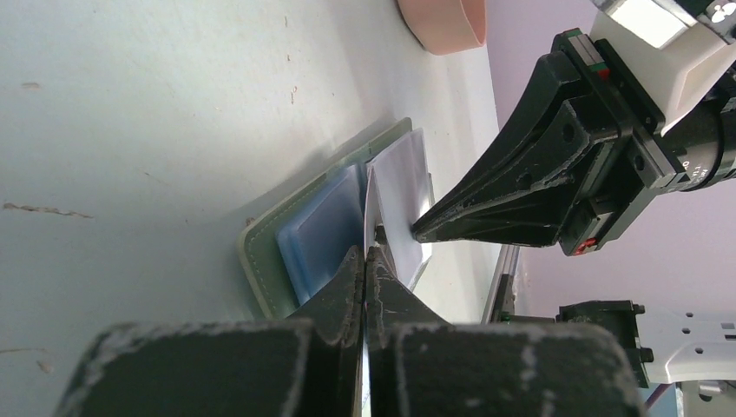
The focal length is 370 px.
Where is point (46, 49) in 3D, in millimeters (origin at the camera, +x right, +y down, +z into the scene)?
(-70, -35, 80)

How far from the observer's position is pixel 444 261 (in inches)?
12.30

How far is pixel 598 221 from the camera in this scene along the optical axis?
17.9cm

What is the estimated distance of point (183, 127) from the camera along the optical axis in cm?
10.8

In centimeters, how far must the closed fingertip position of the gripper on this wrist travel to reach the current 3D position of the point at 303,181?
4.0

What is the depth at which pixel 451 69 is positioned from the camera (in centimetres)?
36.5

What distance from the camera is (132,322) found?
0.303 ft

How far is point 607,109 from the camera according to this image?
0.143 m

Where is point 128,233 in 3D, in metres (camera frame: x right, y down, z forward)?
(-0.061, 0.006, 0.093)

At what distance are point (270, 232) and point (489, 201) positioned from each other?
4.57 inches

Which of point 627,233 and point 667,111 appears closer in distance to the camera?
point 667,111

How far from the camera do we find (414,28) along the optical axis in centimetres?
26.3

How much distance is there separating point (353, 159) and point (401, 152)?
0.032 metres

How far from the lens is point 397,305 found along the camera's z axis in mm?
87

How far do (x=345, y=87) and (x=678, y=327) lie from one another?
0.384 m

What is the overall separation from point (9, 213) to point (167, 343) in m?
0.069

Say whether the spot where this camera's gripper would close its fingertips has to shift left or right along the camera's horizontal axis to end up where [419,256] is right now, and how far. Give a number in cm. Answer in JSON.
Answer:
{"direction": "right", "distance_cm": 3.3}

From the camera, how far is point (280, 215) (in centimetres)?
13.1

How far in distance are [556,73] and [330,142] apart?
102 mm

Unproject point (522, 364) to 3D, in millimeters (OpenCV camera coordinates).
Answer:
(13, 13, 31)

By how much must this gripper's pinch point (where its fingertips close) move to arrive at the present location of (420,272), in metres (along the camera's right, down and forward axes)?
(0.036, 0.024, 0.102)

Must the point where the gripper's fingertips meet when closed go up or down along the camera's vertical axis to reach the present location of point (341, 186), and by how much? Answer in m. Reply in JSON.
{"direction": "up", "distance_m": 0.027}

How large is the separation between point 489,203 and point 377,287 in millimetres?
112

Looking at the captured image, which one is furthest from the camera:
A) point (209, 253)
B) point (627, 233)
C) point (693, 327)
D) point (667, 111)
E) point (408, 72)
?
point (627, 233)

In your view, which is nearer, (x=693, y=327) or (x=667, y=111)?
(x=667, y=111)

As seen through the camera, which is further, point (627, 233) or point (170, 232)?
point (627, 233)

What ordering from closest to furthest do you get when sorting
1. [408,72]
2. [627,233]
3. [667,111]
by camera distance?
[667,111]
[408,72]
[627,233]
